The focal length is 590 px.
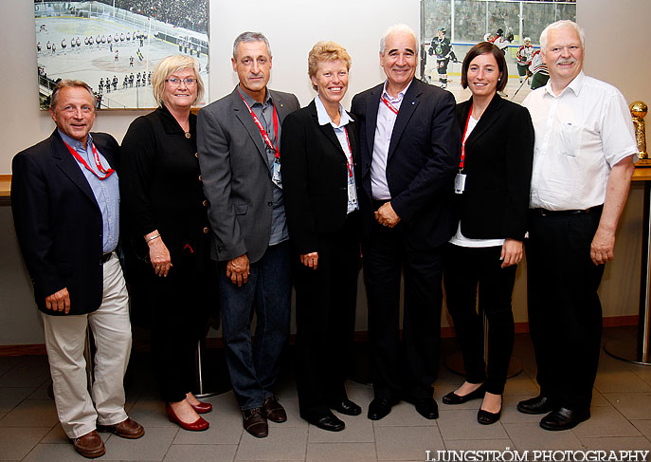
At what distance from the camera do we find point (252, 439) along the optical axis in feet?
9.20

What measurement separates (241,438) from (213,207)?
44.1 inches

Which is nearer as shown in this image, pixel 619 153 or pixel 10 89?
pixel 619 153

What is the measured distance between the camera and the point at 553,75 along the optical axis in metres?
2.79

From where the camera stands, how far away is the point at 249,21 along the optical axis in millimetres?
3736

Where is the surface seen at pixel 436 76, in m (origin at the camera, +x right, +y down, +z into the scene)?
(0.73, -1.02, 3.86)

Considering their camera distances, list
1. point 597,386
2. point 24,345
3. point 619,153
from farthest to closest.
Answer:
point 24,345, point 597,386, point 619,153

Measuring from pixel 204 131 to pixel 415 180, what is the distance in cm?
101

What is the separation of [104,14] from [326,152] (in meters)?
1.88

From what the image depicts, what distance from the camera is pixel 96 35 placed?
360 cm

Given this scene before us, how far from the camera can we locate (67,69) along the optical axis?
11.9ft

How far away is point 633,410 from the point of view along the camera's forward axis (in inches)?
118

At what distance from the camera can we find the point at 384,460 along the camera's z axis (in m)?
2.57

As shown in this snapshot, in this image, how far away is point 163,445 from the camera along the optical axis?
276 centimetres

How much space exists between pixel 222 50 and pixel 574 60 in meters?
2.11

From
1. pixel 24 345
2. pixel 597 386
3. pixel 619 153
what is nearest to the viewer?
pixel 619 153

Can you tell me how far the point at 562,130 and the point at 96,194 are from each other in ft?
7.06

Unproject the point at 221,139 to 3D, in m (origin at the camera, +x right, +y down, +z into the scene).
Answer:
(-0.48, -0.42, 2.68)

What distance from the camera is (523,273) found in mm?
4242

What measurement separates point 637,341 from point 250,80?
3.07 metres

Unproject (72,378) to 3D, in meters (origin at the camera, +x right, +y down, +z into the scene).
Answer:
(-1.15, 0.67, 2.66)

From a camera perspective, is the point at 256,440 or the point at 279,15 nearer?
the point at 256,440
